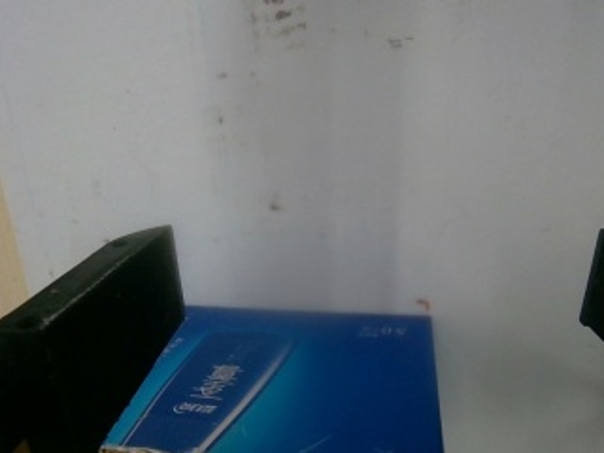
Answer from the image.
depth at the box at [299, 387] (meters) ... 0.230
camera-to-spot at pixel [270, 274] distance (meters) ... 0.334
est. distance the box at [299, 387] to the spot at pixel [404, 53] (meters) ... 0.223
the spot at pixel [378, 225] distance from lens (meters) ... 0.302
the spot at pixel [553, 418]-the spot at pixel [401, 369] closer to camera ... spot at pixel [401, 369]
